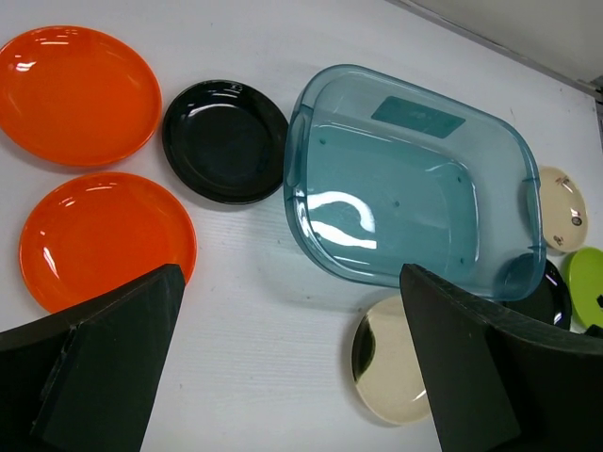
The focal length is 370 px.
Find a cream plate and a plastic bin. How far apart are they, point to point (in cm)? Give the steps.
Cream plate: at (562, 201), depth ≈ 64.7 cm
Plastic bin: at (402, 174), depth ≈ 52.2 cm
Offset across the image ≈ 31.9 cm
Depth offset = 64.7 − 52.2 = 12.5 cm
Total distance = √(offset across the image² + depth offset²) = √(31.9² + 12.5²) = 34.3 cm
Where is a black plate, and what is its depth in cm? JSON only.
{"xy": [224, 131], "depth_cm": 42.3}
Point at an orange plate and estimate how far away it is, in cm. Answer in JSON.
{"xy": [80, 96], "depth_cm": 37.1}
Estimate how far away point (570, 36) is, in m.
0.665
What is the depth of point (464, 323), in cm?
9.2
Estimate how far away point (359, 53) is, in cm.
53.6
